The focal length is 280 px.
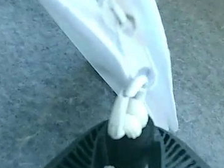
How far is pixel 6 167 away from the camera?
0.744 ft

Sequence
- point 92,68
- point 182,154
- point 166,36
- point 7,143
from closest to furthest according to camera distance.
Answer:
point 182,154, point 7,143, point 92,68, point 166,36

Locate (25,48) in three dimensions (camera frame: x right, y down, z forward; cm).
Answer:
(-8.7, -3.7, 30.2)

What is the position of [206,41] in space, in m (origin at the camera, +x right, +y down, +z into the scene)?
(0.126, -0.057, 0.368)

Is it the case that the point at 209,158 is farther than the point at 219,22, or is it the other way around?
the point at 219,22

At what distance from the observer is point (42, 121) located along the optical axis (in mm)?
255

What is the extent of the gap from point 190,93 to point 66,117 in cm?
13.5

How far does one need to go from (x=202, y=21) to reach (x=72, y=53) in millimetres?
199

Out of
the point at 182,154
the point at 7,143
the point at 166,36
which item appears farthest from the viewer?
the point at 166,36

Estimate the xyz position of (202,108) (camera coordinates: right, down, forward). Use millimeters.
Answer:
(98, 26, 297)

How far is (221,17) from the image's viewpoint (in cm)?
41.0

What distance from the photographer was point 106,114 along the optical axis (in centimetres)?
27.0

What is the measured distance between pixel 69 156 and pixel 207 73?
0.875ft

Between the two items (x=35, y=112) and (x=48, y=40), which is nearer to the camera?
(x=35, y=112)

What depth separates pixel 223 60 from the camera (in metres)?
0.352

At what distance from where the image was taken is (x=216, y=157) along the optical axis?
0.860ft

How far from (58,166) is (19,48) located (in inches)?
8.94

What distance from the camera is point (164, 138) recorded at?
11.3cm

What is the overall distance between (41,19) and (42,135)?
0.146 m

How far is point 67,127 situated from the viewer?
0.839ft

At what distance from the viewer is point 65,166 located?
0.097 metres

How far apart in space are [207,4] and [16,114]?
32.2cm

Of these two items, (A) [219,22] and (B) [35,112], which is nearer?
(B) [35,112]
